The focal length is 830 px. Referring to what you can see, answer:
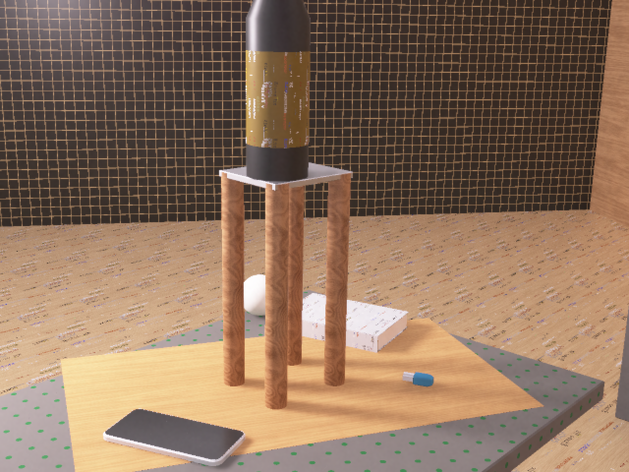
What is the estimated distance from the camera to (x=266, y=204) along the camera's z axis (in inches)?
38.82

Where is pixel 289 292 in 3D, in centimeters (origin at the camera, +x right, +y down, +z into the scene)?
(-3.5, 7.8, 115.0)

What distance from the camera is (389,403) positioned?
107.0cm

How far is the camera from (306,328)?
1.280m

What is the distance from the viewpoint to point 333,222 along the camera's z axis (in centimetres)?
105.9

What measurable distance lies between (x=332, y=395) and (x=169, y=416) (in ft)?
0.706

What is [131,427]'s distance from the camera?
982mm

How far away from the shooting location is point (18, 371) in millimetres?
2638

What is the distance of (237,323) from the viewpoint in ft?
3.571

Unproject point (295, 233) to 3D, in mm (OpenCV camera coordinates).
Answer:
(-26, -3, 1128)

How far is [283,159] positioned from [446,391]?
0.386 metres

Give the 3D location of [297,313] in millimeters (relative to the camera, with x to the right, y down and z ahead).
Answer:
(-24, 108, 1160)

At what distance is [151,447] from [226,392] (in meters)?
0.170

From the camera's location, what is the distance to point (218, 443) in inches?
37.31

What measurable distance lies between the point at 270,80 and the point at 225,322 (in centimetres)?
32.8

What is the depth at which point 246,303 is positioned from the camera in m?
1.342

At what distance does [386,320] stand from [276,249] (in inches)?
13.78

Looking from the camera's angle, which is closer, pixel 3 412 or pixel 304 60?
pixel 304 60

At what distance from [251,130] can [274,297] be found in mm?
203
